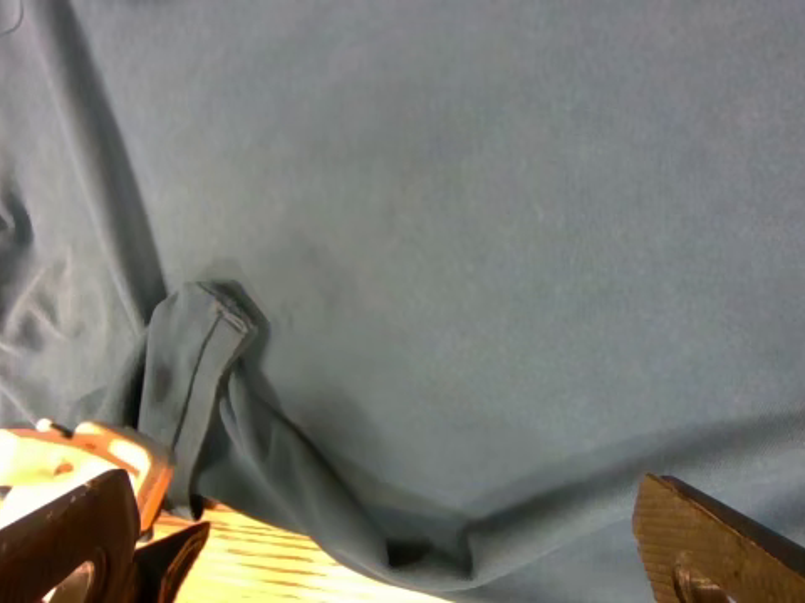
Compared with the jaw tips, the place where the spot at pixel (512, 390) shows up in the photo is higher.
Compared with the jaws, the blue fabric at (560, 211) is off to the right.
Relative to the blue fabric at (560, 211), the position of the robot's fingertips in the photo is lower.
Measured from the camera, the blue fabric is 252 millimetres away.
